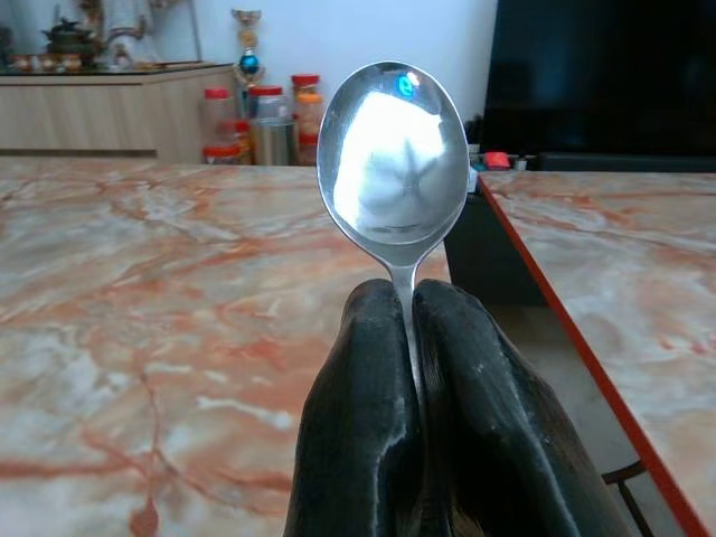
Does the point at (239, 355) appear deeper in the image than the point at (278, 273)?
No

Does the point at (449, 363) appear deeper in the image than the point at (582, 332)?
No

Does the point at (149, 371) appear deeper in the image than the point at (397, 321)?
Yes

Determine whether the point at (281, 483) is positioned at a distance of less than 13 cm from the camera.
No

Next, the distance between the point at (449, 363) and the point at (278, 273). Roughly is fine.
From the point at (449, 363) to the point at (278, 273) it is 43 cm.

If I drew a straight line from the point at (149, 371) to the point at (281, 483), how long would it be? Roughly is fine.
The straight-line distance between the point at (149, 371) and the point at (281, 483) is 15 cm.

